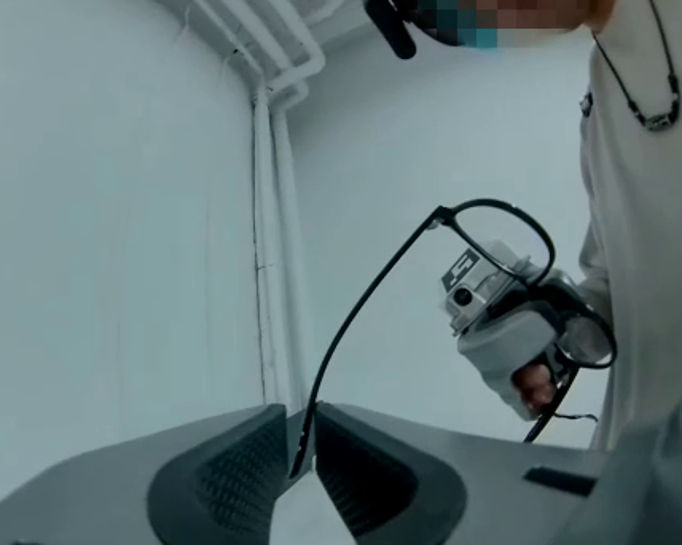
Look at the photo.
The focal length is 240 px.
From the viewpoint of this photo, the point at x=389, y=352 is 901 mm away.
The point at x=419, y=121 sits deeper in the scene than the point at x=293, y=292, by 162 mm.
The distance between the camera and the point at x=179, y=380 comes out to 491 mm.
